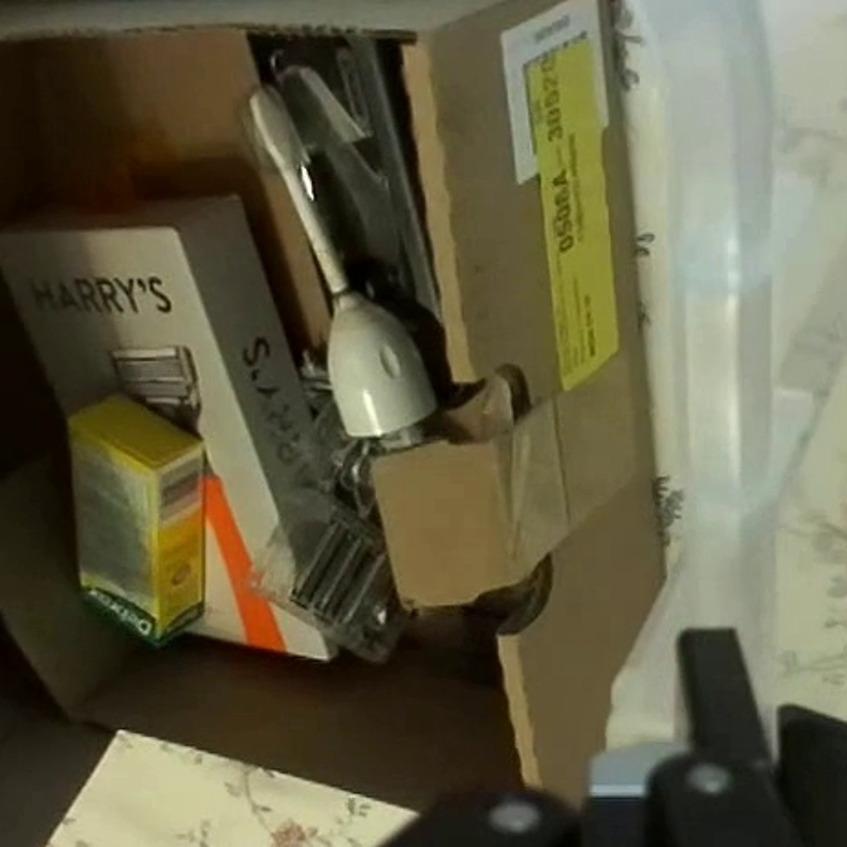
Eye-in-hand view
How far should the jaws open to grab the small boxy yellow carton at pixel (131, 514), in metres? I'd estimate 0.05 metres.
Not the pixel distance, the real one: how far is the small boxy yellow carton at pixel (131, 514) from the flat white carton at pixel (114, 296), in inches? 3 inches or so.
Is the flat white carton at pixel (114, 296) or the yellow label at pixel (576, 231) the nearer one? The yellow label sits closer.
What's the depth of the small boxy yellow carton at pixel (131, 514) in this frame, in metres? Estimated at 0.54 metres.
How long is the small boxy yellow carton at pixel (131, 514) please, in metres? Maybe 0.11 metres.
